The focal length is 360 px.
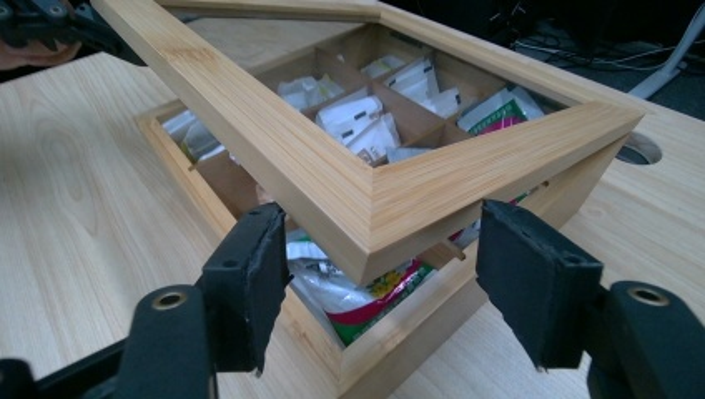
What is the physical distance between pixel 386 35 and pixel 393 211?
0.280 metres

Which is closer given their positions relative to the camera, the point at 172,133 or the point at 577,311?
the point at 577,311

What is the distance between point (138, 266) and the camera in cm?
25.2

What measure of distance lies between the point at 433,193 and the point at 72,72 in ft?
1.728

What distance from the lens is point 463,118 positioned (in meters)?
0.229

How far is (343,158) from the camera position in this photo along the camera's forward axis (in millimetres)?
107

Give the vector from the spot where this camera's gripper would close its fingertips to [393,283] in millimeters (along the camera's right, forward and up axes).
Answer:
(12, 68, -35)

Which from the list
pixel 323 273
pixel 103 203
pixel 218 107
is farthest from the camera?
pixel 103 203

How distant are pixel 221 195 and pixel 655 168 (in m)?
0.345

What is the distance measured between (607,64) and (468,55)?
179.2 cm

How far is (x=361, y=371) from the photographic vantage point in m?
0.131

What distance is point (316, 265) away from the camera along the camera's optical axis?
0.172 meters

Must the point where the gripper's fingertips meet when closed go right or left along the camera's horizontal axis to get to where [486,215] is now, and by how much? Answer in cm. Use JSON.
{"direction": "right", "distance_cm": 2.5}

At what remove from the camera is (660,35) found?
5.441 feet

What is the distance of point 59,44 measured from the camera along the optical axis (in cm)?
21.5

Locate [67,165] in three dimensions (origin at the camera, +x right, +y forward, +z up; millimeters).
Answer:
(-260, 328, 31)

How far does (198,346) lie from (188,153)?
232 mm

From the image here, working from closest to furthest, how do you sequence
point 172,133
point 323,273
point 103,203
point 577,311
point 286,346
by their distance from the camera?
point 577,311 < point 323,273 < point 286,346 < point 172,133 < point 103,203

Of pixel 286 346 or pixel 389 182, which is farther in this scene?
pixel 286 346

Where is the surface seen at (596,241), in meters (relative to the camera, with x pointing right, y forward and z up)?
(0.173, 0.254, -0.030)

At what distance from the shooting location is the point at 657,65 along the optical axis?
1.592m

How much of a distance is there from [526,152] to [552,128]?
0.041 meters

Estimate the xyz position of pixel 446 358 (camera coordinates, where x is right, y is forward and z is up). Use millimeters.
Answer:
(54, 205, -90)

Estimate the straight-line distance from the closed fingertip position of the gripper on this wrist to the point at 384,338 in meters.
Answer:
0.054

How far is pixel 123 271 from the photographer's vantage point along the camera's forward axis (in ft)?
0.820

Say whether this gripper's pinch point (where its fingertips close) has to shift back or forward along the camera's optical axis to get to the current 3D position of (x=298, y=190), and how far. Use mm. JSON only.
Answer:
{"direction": "back", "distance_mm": 19}

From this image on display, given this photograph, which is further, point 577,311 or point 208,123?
point 208,123
